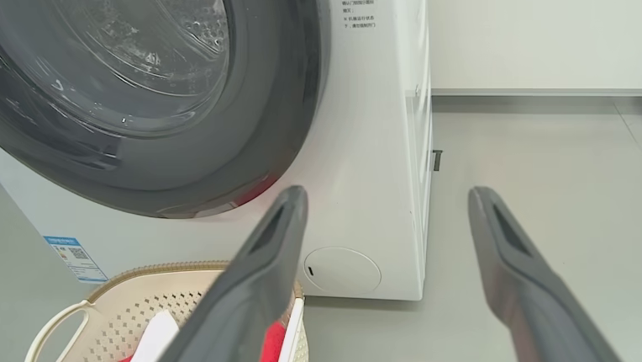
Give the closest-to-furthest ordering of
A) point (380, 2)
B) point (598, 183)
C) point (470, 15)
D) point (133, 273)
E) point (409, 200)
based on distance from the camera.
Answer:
point (380, 2) < point (409, 200) < point (133, 273) < point (598, 183) < point (470, 15)

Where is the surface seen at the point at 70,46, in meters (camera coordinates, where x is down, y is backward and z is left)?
(-0.147, -0.472, 0.272)

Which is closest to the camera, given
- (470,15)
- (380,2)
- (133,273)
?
(380,2)

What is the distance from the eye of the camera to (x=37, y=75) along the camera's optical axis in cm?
47.1

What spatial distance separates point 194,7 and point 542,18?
70.1cm

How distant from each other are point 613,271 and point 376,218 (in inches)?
15.16

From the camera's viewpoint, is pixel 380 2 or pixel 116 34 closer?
pixel 380 2

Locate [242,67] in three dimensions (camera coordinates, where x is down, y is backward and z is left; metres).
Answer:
(-0.097, -0.360, 0.067)

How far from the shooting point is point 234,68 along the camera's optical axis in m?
0.365

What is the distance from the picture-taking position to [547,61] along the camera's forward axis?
2.726 feet

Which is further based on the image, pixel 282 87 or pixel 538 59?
pixel 538 59

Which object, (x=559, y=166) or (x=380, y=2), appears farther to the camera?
(x=559, y=166)

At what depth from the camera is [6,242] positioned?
2.858 feet

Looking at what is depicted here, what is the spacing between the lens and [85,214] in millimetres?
582

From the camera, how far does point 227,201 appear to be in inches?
17.51

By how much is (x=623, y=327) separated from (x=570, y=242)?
5.91 inches

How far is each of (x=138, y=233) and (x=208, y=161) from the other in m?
0.223

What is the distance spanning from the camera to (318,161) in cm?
43.6

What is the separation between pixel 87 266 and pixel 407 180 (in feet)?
1.689

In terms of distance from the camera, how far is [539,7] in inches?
30.22

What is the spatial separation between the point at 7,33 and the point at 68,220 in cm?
25.8

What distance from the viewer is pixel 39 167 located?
492 mm

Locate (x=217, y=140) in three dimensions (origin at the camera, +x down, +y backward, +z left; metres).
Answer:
(-0.040, -0.412, 0.099)
